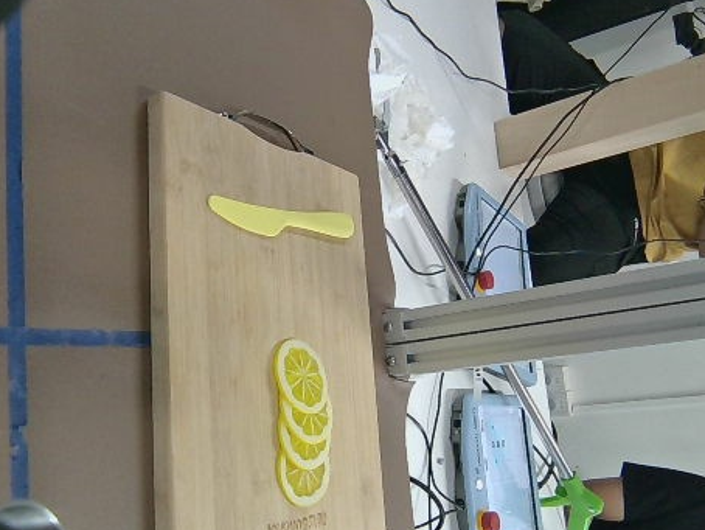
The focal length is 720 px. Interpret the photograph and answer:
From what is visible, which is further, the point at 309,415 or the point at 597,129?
the point at 597,129

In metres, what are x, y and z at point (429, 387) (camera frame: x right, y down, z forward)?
(0.104, 0.167, 0.970)

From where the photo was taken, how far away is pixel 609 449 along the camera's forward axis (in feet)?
7.955

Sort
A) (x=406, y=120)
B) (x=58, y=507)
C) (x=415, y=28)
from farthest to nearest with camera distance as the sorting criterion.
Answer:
(x=415, y=28)
(x=406, y=120)
(x=58, y=507)

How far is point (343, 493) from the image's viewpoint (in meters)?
0.575

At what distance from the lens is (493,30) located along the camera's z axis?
4.712 feet

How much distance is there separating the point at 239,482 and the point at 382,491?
203mm

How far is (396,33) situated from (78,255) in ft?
2.546

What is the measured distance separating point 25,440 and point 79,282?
0.099 meters

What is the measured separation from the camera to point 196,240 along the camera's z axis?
496 mm

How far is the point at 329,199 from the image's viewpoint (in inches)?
25.13

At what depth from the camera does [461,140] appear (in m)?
1.216

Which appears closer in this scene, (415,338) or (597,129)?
(415,338)

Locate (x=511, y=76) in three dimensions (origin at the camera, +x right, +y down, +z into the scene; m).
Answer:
(0.331, -0.390, 1.517)

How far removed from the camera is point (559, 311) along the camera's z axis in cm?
60.0

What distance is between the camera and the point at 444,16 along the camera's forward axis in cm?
125.7

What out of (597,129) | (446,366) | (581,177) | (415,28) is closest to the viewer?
(446,366)

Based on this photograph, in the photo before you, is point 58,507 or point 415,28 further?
point 415,28

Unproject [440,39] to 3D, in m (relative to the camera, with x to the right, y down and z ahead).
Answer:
(0.146, -0.375, 1.220)

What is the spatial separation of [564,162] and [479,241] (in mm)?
351

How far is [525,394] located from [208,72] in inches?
27.42

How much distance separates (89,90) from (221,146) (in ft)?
0.334

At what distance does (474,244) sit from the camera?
43.54 inches
